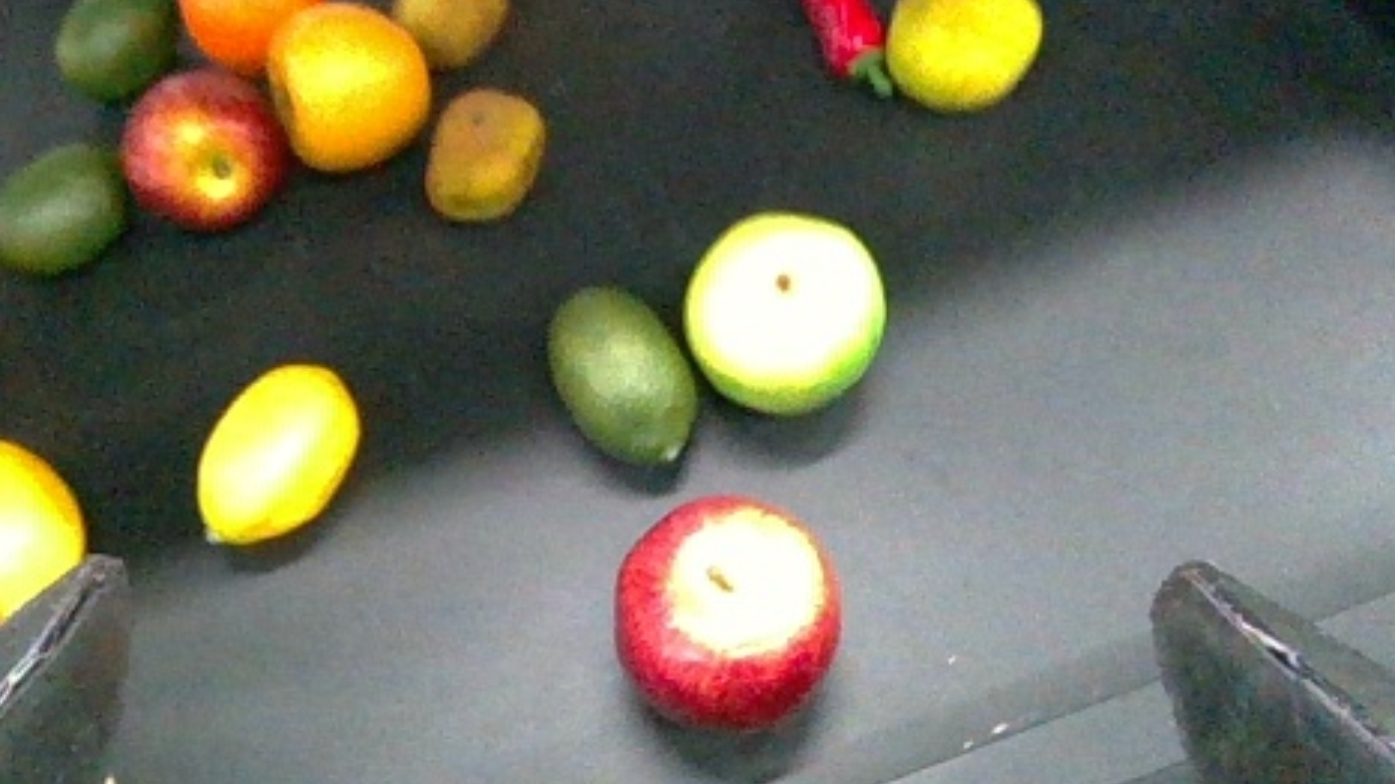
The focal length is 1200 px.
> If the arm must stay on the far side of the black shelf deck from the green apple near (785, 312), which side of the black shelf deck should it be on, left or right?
Right
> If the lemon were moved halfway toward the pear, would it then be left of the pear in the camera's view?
Yes
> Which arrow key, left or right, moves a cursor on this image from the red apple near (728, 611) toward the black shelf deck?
Right
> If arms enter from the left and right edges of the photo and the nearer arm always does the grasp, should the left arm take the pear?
No
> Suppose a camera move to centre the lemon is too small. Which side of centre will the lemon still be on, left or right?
Left
